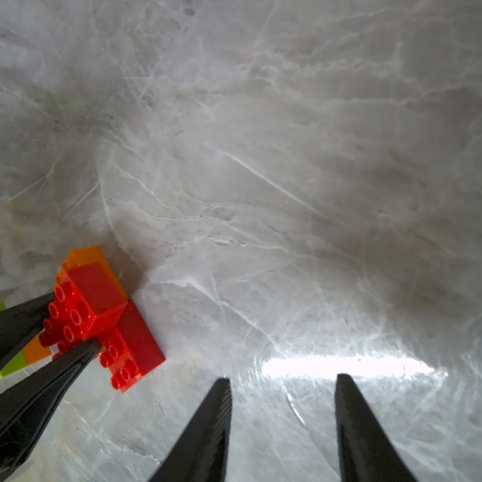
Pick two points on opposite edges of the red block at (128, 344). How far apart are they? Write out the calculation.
Real span ≈ 3.8 cm
Endpoints: (100, 361), (150, 333)
Span in pixels = √((150 - 100)² + (361 - 333)²) = 57 px
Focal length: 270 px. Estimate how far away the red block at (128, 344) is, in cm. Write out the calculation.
Depth = focal length · real span / span in pixels = 270 · 3.8 / 57 = 18.0 cm
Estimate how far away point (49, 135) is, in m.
0.216
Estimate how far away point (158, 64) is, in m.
0.154
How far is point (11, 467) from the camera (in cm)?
15.0
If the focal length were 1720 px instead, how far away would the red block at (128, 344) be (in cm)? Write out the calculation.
Depth = focal length · real span / span in pixels = 1720 · 3.8 / 57 = 114.7 cm
